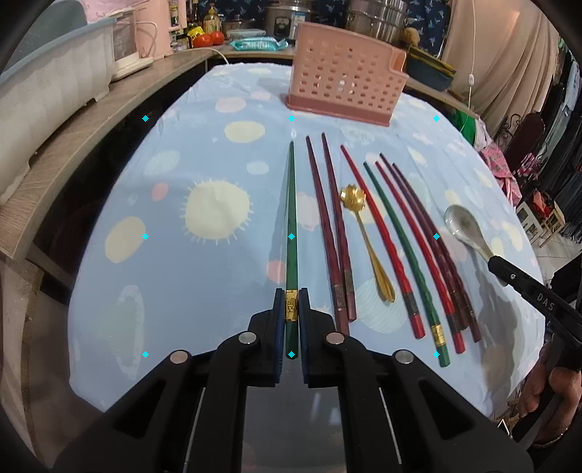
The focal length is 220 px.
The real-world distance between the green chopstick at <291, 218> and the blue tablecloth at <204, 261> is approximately 8.1 cm.
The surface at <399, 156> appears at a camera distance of 28.2 cm.
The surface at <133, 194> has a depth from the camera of 19.0 cm.
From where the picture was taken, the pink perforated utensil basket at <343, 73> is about 26.1 cm away.
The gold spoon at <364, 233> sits 19.8 cm from the camera.
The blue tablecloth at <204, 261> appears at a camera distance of 16.3 cm.
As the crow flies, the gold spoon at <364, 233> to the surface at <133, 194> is 23.7 cm.
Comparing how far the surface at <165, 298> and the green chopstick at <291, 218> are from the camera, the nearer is the surface at <165, 298>.
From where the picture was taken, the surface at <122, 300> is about 13.5 cm away.
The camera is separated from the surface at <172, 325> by 13.3 cm.
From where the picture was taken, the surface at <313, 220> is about 19.8 cm away.
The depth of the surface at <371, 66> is 24.6 cm.
